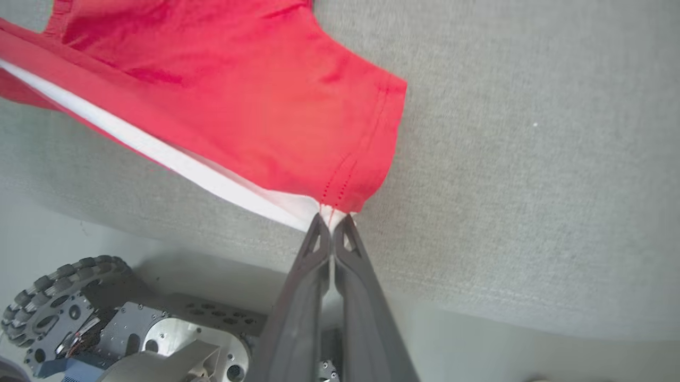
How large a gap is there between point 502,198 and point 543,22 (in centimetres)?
13.4

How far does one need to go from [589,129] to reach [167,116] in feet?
1.02

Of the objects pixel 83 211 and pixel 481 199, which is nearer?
pixel 481 199

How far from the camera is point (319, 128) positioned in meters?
0.19

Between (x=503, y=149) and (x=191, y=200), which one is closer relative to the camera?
(x=503, y=149)

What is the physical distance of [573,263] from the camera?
0.19 meters

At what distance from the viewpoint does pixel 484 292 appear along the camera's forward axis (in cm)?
19.7

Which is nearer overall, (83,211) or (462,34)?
(462,34)

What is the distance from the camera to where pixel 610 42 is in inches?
7.13

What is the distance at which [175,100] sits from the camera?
0.20 metres

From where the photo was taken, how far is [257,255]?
21.4 cm

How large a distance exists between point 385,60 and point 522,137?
113 millimetres

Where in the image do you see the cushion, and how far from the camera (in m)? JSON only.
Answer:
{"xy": [504, 185], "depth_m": 0.188}

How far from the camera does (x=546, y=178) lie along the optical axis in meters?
0.18

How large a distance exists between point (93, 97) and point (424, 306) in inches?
11.69

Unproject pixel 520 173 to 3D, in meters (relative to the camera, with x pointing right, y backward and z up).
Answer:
(0.130, -0.186, 0.027)

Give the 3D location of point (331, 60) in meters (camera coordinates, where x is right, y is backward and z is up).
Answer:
(-0.007, -0.191, 0.112)

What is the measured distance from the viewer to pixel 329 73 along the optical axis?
0.633ft
